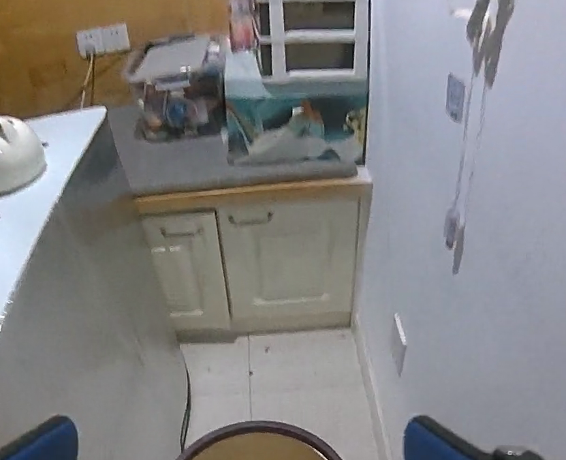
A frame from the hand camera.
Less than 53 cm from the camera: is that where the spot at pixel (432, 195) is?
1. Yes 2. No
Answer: 2
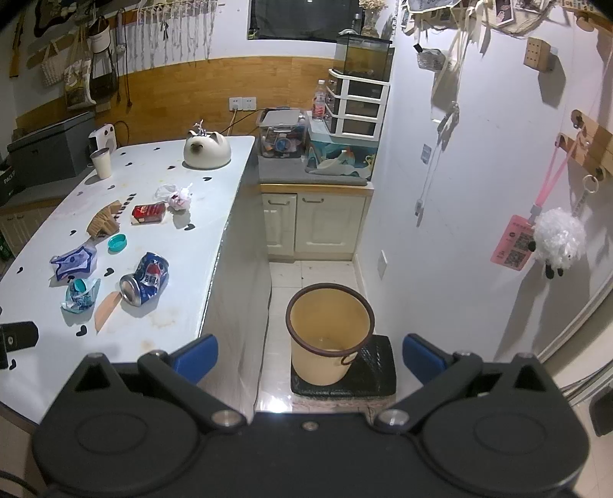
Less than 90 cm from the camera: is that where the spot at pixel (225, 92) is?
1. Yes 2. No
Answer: 2
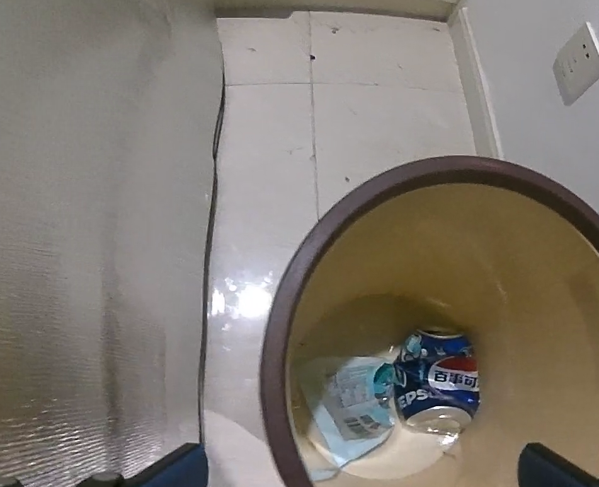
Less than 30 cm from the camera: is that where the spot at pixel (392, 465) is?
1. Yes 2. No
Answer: 2
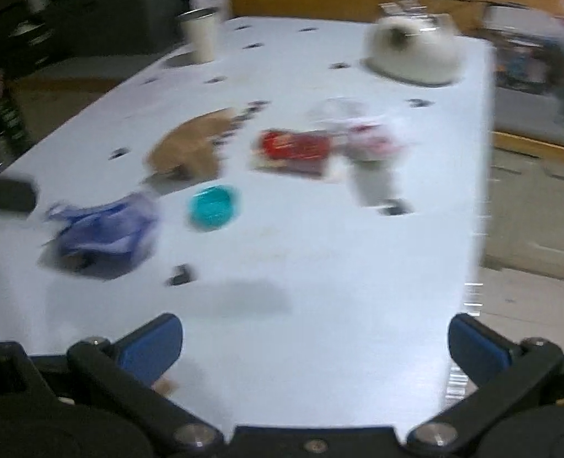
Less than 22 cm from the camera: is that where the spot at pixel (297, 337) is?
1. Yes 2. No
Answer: 2
